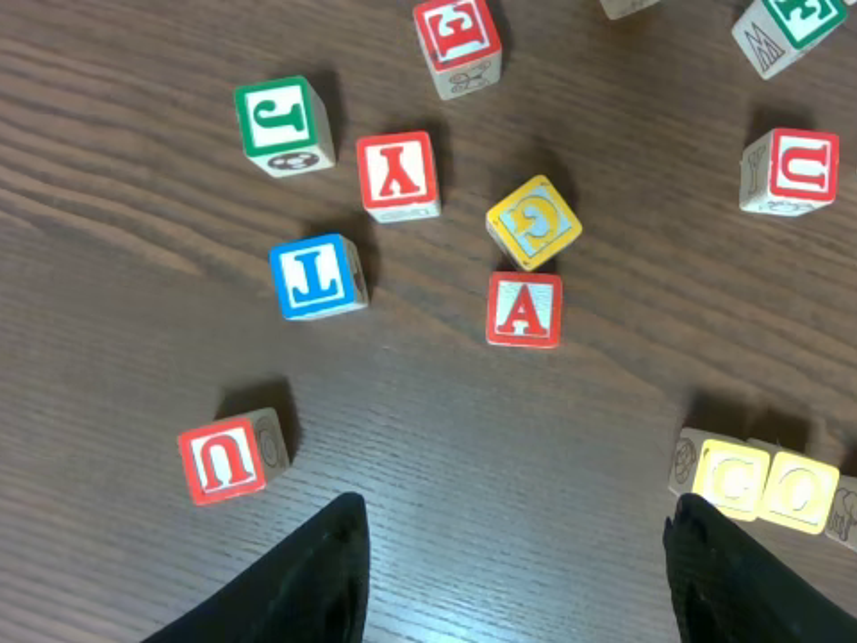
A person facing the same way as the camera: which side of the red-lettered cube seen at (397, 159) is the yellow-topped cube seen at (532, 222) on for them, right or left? right
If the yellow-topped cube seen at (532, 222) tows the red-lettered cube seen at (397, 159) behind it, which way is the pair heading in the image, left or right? right
